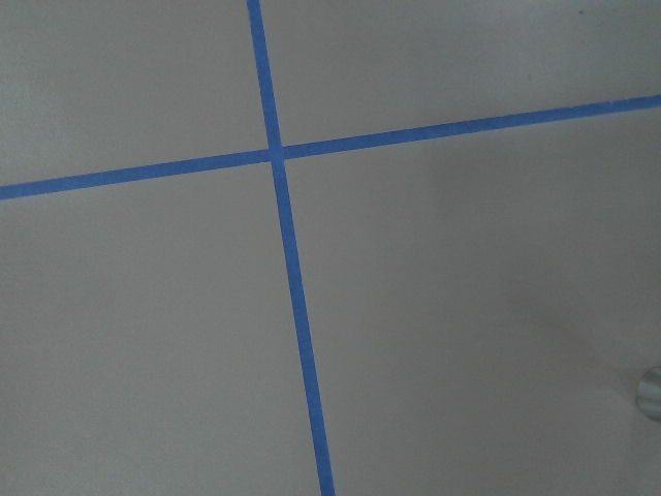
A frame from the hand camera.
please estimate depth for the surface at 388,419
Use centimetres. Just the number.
35.5

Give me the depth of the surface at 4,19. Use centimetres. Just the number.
36.1

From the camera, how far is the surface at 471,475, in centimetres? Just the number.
35.5

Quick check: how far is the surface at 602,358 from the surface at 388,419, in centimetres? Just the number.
17.1

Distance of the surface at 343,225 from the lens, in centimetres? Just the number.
36.3

